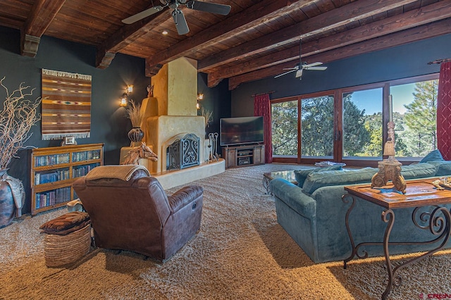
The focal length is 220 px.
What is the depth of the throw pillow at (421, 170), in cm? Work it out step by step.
Edge pixels: (400, 172), (436, 169)
Physical size ~ 33.9 cm
Size in pixels = sqrt((436 - 400)**2 + (172 - 169)**2) = 36 px
Distance from the camera = focal length * physical size / size in pixels = 220 * 33.9 / 36 = 207.2 cm
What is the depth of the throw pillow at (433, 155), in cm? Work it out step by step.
Edge pixels: (419, 162), (444, 159)
Physical size ~ 31.6 cm
Size in pixels = sqrt((444 - 419)**2 + (162 - 159)**2) = 25 px
Distance from the camera = focal length * physical size / size in pixels = 220 * 31.6 / 25 = 278.1 cm
